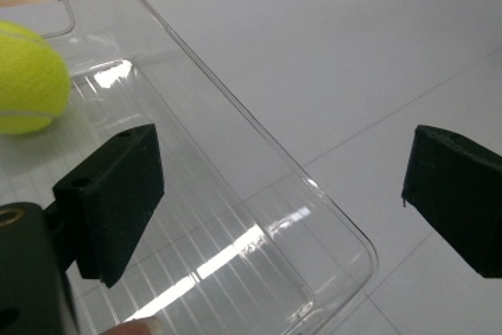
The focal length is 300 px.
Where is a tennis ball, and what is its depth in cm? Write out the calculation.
Position in the image: (20, 78)
Opposite edges: (19, 27), (19, 133)
Span in pixels = 133 − 27 = 106 px
Real span ≈ 6.3 cm
Depth = focal length × real span / span in pixels = 300 × 6.3 / 106 = 17.8 cm
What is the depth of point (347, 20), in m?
0.37
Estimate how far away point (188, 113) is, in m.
0.24
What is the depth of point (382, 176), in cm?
23.1
